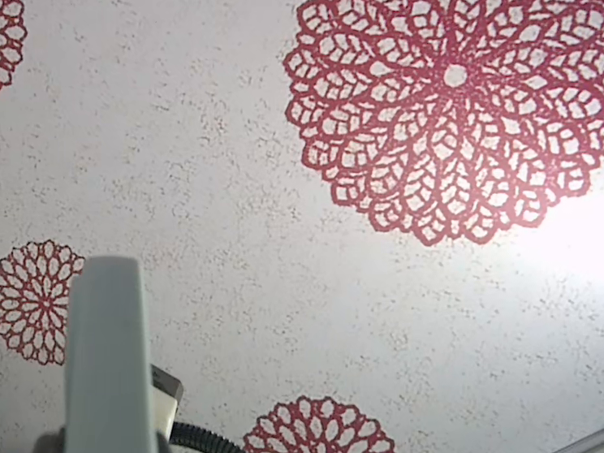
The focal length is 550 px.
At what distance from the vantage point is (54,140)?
65.6 cm

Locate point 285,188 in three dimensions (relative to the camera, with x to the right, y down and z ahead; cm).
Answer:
(-2.6, -4.5, 72.9)

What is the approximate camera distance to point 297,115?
70.8cm

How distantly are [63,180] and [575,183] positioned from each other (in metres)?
0.61

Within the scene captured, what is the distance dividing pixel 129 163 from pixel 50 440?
641 millimetres

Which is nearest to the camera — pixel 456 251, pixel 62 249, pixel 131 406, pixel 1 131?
pixel 131 406

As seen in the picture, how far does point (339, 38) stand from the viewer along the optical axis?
0.69 meters

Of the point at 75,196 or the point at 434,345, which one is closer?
the point at 75,196

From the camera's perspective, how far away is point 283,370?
792 mm

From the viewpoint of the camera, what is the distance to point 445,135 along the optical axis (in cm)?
74.8

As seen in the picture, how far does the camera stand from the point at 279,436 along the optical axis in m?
0.81

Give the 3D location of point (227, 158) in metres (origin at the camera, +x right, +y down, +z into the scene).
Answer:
(-0.095, -0.080, 0.705)

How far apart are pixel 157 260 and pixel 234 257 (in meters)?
0.10

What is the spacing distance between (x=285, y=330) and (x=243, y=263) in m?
0.10

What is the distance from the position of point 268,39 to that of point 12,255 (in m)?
0.43

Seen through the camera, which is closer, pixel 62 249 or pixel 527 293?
pixel 62 249

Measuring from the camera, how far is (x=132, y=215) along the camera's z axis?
70.1 cm

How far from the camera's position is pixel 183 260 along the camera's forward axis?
0.73m

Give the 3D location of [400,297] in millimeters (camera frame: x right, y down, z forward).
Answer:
(109, 79, 792)

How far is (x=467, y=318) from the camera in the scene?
2.669 feet

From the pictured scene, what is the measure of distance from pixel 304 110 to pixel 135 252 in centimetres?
27.7

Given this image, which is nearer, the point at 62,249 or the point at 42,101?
the point at 42,101

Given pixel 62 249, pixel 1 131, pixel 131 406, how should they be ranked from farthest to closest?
pixel 62 249, pixel 1 131, pixel 131 406
